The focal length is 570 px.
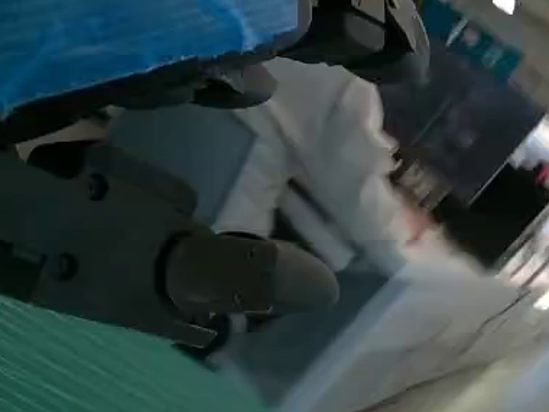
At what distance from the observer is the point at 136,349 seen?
445 mm

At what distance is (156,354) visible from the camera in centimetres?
45.5

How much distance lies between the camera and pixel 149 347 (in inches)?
17.90

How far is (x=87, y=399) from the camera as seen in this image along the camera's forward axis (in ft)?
1.21
